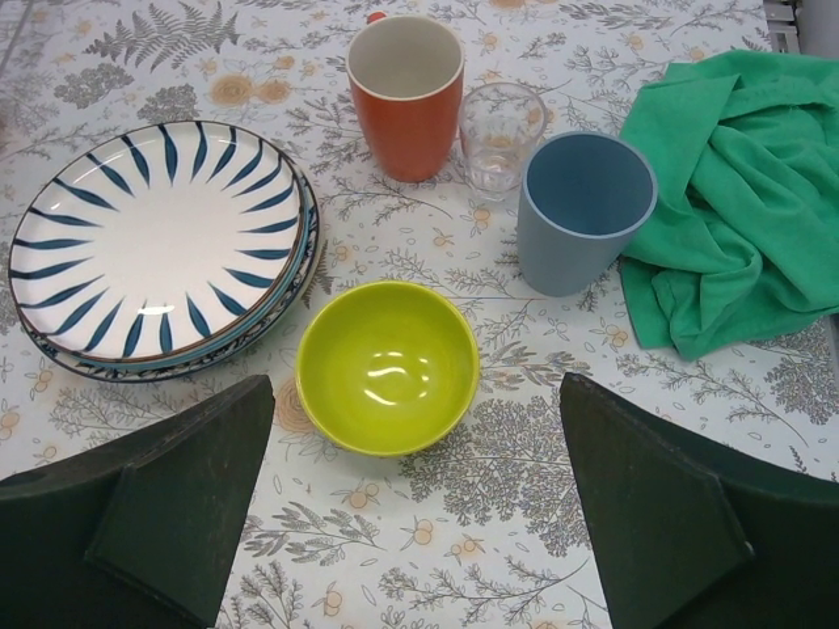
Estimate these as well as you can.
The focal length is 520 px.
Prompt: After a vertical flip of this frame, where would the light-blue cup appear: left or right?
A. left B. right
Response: B

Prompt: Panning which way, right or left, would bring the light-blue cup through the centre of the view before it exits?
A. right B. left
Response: A

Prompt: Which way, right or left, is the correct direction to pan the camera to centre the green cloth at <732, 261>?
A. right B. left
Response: A

